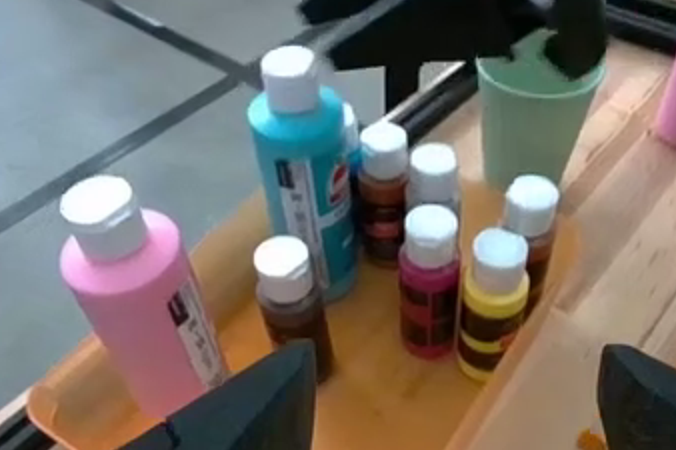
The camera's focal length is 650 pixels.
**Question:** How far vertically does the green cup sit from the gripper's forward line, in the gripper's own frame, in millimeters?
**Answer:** Target offset 17 mm up.

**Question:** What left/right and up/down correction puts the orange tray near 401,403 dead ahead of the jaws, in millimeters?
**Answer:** Move 12 mm left and 143 mm down to align with the orange tray.

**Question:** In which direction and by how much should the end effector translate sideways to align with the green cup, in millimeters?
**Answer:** Looks like 72 mm right.

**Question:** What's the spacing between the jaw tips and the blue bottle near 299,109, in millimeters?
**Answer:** approx 239 mm

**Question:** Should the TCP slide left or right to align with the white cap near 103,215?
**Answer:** Left, that's it.

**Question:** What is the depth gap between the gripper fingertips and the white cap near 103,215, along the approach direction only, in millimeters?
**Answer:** 138 mm along the approach axis.

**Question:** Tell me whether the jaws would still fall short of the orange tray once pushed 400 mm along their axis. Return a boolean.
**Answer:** False

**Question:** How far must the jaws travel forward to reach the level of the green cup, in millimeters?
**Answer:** Still 310 mm.

